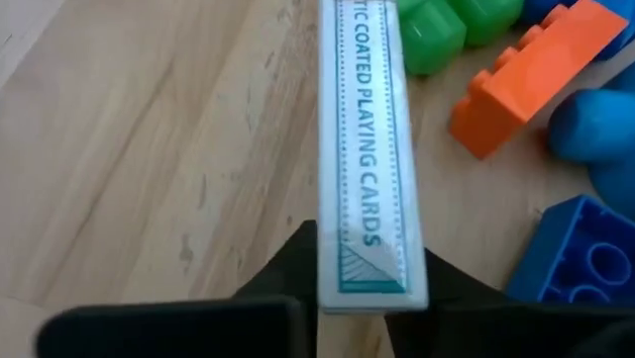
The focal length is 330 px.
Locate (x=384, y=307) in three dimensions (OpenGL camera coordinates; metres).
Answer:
(0.012, -0.024, -0.061)

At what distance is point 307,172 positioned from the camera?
5.04 inches

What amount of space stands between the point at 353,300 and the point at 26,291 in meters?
0.121

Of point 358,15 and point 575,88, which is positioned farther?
point 575,88

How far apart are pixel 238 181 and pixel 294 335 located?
0.096 metres

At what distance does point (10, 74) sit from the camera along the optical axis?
0.472ft

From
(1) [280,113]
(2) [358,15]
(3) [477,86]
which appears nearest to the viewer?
(2) [358,15]

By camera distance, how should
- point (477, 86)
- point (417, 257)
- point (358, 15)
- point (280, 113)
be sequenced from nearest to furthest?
point (417, 257), point (358, 15), point (477, 86), point (280, 113)

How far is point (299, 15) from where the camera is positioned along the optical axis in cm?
15.5

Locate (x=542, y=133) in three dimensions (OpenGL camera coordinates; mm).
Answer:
(93, 19, -133)

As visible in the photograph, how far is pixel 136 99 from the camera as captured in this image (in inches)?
5.48

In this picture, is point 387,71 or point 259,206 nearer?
point 387,71

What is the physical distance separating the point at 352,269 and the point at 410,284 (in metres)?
0.011

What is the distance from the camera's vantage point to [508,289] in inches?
4.39

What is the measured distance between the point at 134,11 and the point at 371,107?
14.3 centimetres

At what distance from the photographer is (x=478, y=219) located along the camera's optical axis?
0.122 m

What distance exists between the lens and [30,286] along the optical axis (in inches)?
4.48

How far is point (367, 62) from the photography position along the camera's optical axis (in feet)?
0.261

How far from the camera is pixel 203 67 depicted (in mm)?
145

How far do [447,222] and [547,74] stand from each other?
6.0cm

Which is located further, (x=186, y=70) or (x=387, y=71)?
(x=186, y=70)

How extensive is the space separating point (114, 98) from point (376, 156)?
12.4 centimetres

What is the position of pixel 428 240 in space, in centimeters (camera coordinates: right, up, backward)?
(4.1, -2.2, -11.9)
